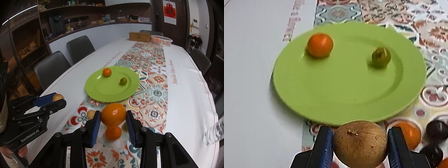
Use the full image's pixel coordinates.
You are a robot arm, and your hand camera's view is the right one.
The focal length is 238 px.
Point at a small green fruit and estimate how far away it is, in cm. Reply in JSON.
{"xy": [381, 56], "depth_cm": 34.4}
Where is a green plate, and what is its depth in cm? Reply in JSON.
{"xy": [324, 89], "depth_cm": 32.4}
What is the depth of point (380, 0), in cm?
55.0
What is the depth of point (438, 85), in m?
0.34
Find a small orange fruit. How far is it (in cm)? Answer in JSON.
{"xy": [320, 45], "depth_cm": 35.5}
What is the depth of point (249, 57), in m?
0.39
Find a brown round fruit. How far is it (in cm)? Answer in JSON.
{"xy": [360, 143], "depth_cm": 10.4}
